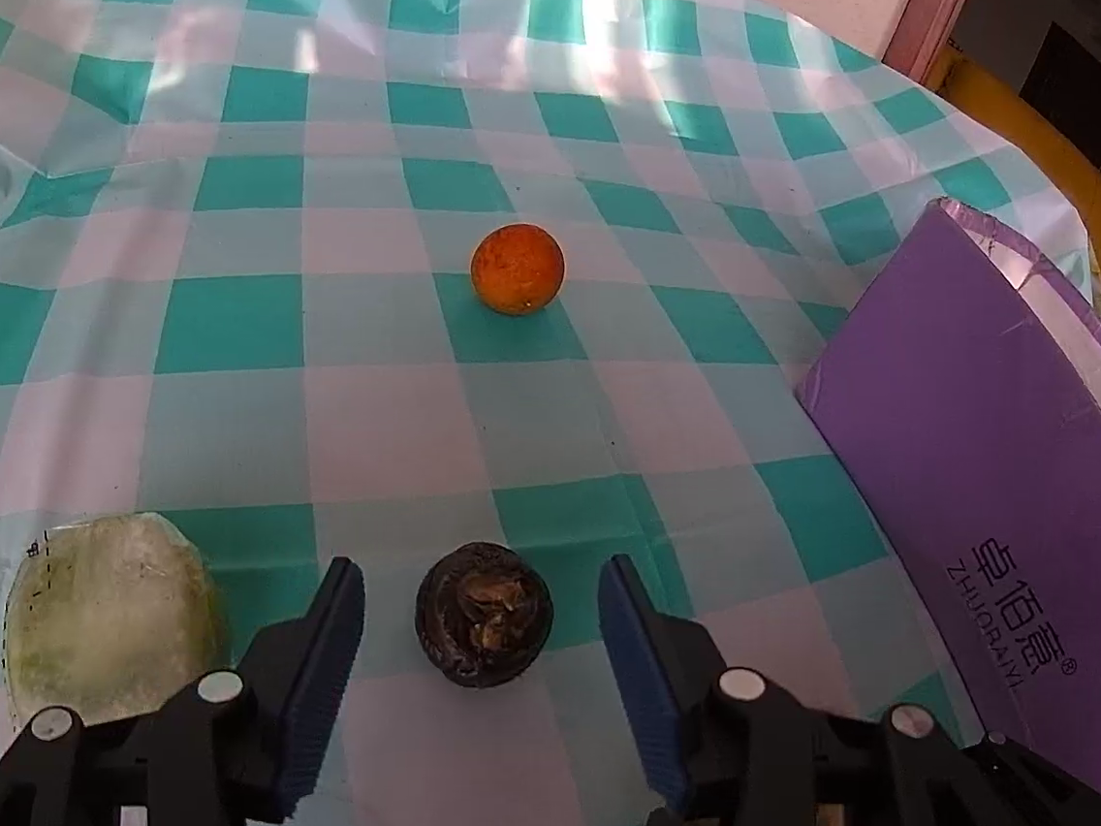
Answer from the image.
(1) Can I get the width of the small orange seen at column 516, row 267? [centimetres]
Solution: Measured across, the small orange seen at column 516, row 267 comes to 3.7 centimetres.
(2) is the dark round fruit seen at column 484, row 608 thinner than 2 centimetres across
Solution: No
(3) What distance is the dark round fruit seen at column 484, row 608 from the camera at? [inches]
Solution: The z-distance from the camera to the dark round fruit seen at column 484, row 608 is 5.6 inches.
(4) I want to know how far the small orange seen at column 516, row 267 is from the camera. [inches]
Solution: In camera coordinates, the small orange seen at column 516, row 267 has a depth of 9.0 inches.
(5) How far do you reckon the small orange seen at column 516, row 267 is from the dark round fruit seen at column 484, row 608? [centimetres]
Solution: In the real scene, the small orange seen at column 516, row 267 and the dark round fruit seen at column 484, row 608 are separated by 13.7 centimetres, point to point.
